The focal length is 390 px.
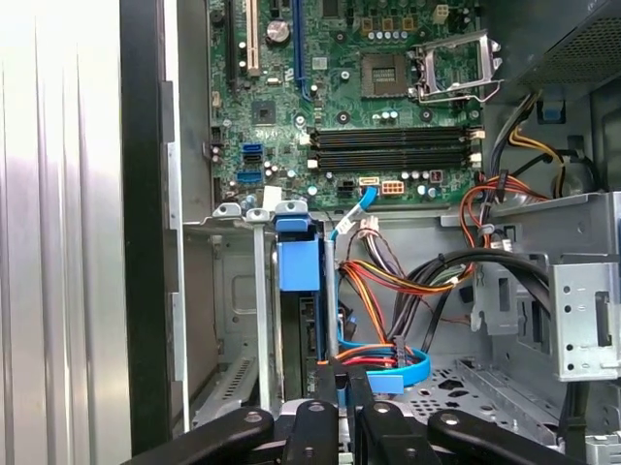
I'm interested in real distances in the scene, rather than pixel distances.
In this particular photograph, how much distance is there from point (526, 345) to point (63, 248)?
1.392 ft

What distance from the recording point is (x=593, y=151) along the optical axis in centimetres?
36.1

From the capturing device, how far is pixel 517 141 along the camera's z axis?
31.9 centimetres

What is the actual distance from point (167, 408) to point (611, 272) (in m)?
0.24

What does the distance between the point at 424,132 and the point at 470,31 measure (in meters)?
0.11

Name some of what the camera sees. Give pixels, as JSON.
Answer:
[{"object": "blue data cable", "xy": [392, 376]}]

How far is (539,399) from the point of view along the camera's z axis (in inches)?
10.95

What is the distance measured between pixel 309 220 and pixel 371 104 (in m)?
0.20

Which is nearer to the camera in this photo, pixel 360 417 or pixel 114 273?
pixel 360 417

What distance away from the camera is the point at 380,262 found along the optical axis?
0.34 m

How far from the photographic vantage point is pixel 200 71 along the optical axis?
33.7 centimetres

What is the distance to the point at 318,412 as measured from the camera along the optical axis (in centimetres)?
11.0

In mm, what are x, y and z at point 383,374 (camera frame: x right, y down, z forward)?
(33, 62, 171)

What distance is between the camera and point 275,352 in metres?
0.21

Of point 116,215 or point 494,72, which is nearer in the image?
point 494,72

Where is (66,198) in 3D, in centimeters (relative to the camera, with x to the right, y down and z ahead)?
(-23.9, -3.8, 37.3)

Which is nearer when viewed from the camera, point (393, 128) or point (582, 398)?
point (582, 398)

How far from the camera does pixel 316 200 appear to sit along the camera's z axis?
0.35 m
